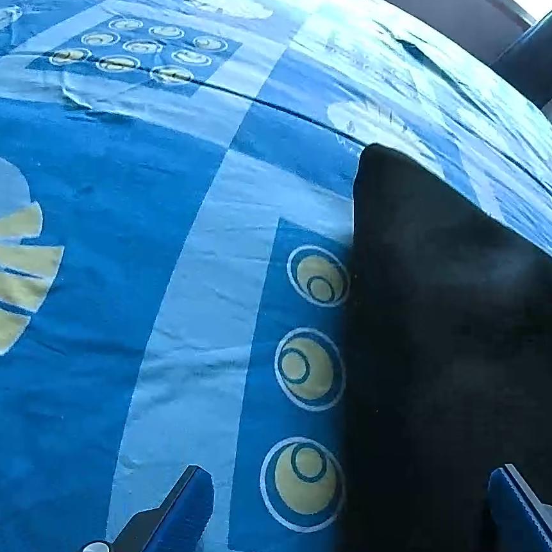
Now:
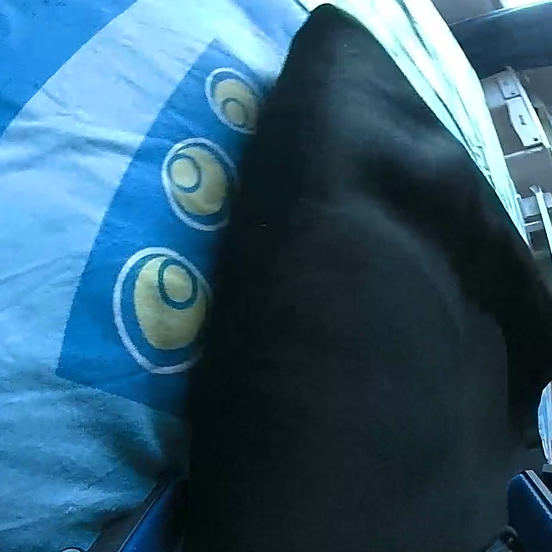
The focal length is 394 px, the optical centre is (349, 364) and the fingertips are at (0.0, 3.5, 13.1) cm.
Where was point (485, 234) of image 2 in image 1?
out of view
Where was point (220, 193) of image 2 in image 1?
[328, 373]
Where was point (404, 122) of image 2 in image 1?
[472, 255]
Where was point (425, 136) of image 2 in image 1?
[495, 259]
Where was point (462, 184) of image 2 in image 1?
[541, 293]
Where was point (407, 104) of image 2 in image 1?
[470, 229]
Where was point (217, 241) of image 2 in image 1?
[335, 416]
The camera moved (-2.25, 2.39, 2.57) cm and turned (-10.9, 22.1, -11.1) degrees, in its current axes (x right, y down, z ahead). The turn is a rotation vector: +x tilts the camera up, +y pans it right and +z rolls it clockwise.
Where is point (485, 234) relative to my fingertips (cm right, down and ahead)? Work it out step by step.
Match in image 1: out of view, so can't triangulate
Estimated depth ≈ 18.0 cm
Right of the camera ≈ 6.7 cm
Down from the camera ≈ -6.5 cm
From the fingertips = (right, down, depth) - fingertips = (6.7, -6.5, 18.0) - (0.0, 3.5, 13.1) = (6.7, -10.0, 4.9) cm
Between the fingers? no
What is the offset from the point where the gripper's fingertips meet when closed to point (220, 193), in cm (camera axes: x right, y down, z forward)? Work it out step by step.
Match in image 1: (328, 373)
Lens distortion: too large to triangulate
Estimated depth ≈ 11.8 cm
Right of the camera ≈ -4.3 cm
Down from the camera ≈ -5.7 cm
From the fingertips = (right, down, depth) - fingertips = (-4.3, -5.7, 11.8) - (0.0, 3.5, 13.1) = (-4.3, -9.2, -1.3) cm
Between the fingers? no
